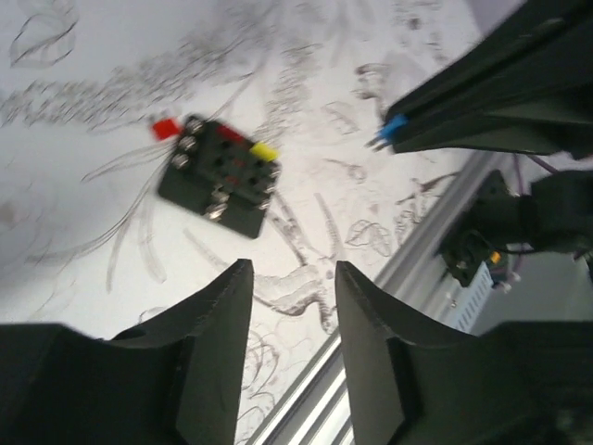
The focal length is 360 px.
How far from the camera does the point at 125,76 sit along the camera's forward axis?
9.89 inches

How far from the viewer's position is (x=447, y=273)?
17.55 inches

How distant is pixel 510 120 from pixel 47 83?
0.844 ft

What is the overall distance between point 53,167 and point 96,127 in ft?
0.124

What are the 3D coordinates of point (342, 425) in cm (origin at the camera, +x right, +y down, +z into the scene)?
(4.2, 18.4, 32.9)

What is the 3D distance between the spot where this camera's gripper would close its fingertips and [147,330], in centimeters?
7.9

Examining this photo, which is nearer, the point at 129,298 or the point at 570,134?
the point at 570,134

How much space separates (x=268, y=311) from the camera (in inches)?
11.73

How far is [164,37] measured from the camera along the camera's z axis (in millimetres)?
271

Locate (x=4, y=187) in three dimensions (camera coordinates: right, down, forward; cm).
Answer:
(-16.8, -2.1, 20.6)

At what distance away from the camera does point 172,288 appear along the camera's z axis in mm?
255

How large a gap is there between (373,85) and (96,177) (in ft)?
0.997

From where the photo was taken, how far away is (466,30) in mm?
548

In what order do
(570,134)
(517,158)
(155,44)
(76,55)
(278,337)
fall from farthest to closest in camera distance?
(517,158) → (278,337) → (155,44) → (76,55) → (570,134)

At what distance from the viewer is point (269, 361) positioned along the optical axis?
0.962ft

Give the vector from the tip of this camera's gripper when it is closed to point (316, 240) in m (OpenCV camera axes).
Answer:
(0.024, -0.003, 0.185)

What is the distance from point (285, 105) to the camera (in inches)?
13.01

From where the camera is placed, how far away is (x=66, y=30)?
233 millimetres

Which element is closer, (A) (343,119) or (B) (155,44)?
(B) (155,44)

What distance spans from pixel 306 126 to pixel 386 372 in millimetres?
299

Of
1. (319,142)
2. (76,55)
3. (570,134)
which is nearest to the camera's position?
(570,134)

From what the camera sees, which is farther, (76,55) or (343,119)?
(343,119)

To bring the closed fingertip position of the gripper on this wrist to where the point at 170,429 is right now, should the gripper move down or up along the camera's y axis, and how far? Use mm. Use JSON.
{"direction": "down", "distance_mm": 18}

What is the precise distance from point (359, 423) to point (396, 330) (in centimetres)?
3.8

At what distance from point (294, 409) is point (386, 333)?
267 millimetres

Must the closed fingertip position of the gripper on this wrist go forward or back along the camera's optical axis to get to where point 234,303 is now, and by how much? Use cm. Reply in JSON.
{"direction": "back", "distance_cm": 4.4}

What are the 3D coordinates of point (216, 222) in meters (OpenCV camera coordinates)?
(-0.062, -0.001, 0.279)
